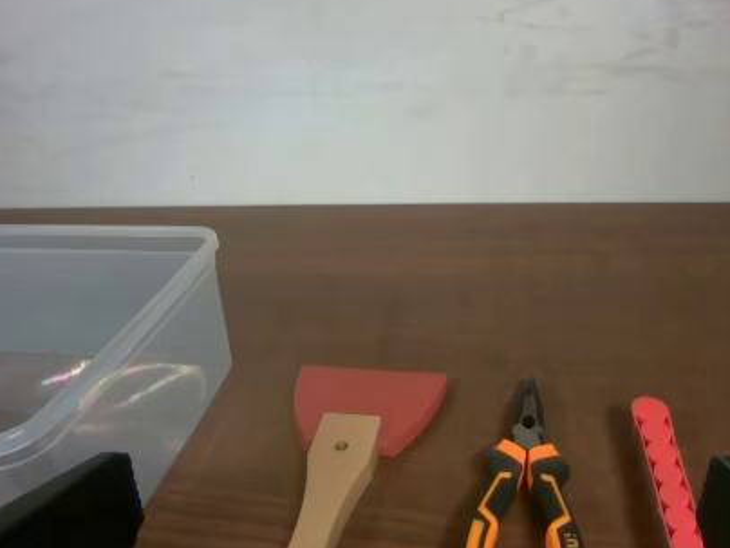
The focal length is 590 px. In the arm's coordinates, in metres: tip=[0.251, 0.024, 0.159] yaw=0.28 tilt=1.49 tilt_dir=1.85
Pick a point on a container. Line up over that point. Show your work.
Container: pixel (33, 342)
Where the gripper would land: below the picture
Gap right in the picture ≈ -0.286 m
Gap up in the picture ≈ 0.277 m
Picture right, in the arm's axes = (cos(yaw), sin(yaw)) = (cos(0.28), sin(0.28)) = (0.961, 0.276)
Picture up, in the arm's axes = (-sin(yaw), cos(yaw)) = (-0.276, 0.961)
Move = gap right × picture right + gap up × picture up = -0.286 × (0.961, 0.276) + 0.277 × (-0.276, 0.961) = (-0.351, 0.187) m
New position = tip + move = (0.251, 0.024) + (-0.351, 0.187) = (-0.100, 0.211) m
Distance to move = √((-0.351)² + 0.187²) = 0.398 m
Lined up already (within 0.02 m)? 0.398 ≥ 0.02, so no
